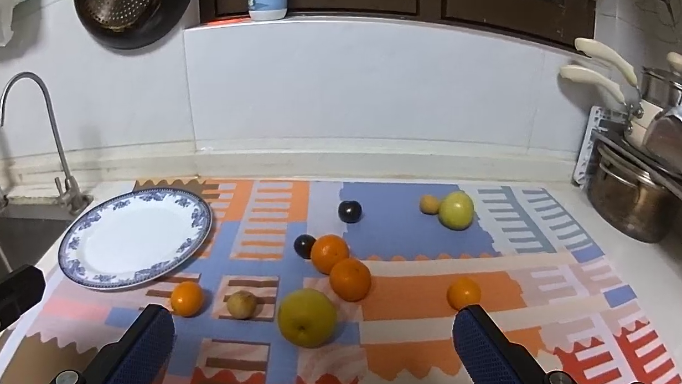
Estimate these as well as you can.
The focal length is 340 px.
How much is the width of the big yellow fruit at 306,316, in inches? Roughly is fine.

Around 2 in, I'd say.

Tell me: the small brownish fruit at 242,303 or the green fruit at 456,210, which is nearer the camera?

The small brownish fruit sits closer.

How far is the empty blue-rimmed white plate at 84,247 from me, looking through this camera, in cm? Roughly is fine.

I'd estimate 38 cm.

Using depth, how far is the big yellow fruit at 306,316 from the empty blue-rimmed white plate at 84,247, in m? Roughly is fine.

roughly 0.33 m

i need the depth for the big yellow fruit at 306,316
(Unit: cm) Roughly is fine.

Estimated at 26 cm.

